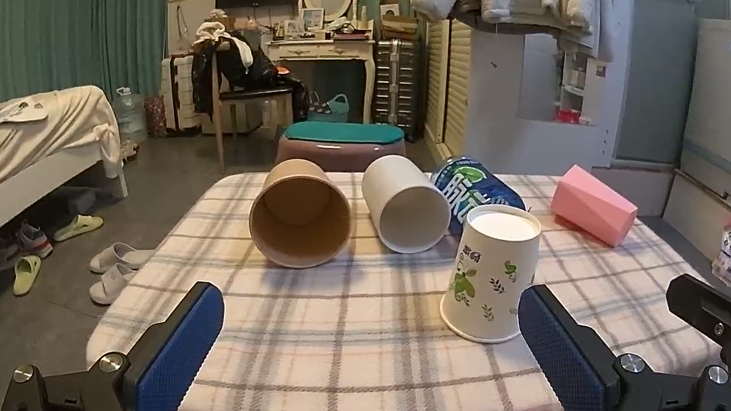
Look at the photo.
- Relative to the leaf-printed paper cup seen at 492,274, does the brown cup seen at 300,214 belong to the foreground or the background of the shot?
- The background
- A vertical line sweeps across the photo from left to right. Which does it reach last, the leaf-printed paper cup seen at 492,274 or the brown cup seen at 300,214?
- The leaf-printed paper cup
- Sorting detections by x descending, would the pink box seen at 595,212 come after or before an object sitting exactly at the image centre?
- Before
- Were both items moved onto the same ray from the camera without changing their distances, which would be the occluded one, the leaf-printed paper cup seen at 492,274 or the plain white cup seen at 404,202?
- The plain white cup
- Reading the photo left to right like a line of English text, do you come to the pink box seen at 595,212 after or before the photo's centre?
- After
